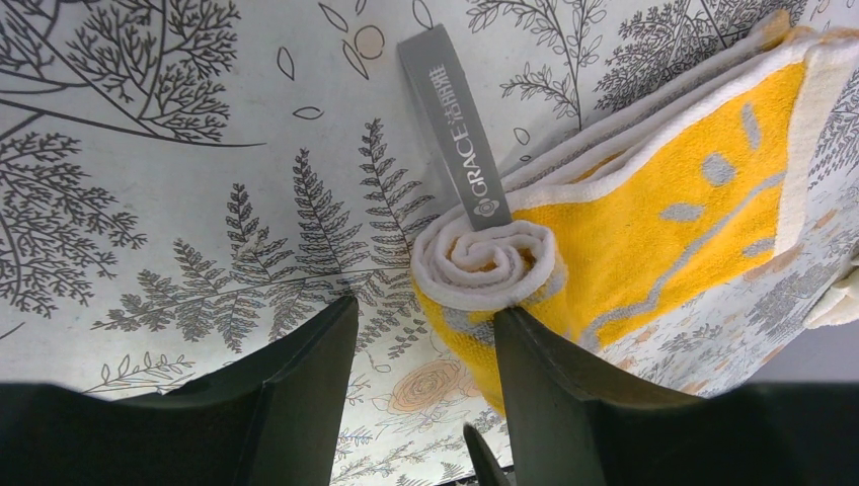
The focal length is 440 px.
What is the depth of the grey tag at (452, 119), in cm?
12.5
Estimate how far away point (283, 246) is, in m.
0.123
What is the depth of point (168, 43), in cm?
8.2
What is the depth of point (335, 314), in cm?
12.3
